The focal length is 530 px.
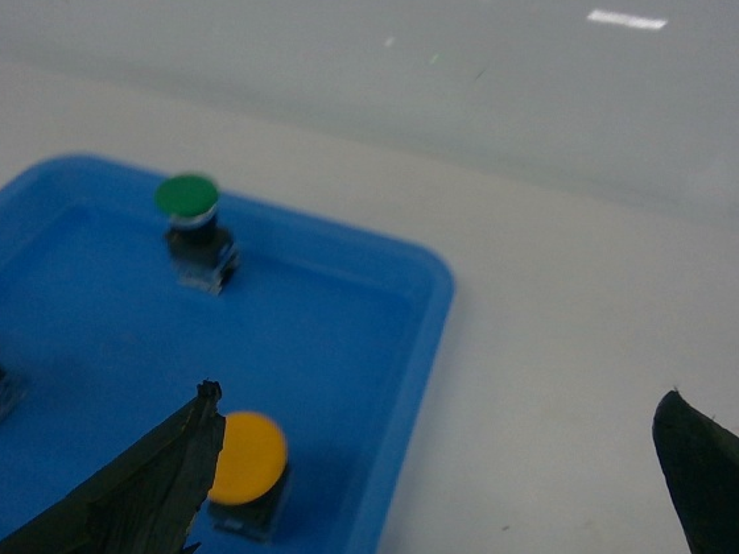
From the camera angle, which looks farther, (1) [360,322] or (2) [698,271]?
(2) [698,271]

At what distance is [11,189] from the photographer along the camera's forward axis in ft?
1.275

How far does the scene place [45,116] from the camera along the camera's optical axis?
0.507 meters

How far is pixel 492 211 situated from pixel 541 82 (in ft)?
0.401

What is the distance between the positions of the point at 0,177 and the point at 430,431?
402 millimetres

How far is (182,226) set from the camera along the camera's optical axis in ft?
1.060

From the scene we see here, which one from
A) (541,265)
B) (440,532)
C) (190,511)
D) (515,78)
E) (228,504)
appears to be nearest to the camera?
(190,511)

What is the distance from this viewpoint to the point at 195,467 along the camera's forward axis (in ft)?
0.288

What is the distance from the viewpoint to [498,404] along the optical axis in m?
0.325

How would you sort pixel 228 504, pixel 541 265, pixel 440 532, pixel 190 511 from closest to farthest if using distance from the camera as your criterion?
pixel 190 511, pixel 228 504, pixel 440 532, pixel 541 265

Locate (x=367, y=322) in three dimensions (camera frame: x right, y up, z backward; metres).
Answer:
(-0.001, -0.031, -0.357)

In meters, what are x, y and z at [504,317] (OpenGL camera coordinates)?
(0.096, -0.029, -0.372)

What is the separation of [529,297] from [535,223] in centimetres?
8.7

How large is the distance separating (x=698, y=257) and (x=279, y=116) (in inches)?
16.07

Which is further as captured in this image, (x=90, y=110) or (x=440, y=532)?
(x=90, y=110)

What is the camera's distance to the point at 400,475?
0.291 meters

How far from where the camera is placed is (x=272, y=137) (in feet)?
1.666

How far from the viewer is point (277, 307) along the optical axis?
0.361m

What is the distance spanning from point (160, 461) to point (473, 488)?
0.802 feet

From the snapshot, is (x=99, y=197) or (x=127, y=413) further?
(x=99, y=197)

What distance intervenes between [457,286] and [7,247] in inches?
12.55

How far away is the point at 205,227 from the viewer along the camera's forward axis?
328 mm

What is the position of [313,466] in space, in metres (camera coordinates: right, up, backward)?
(-0.030, -0.104, -0.287)
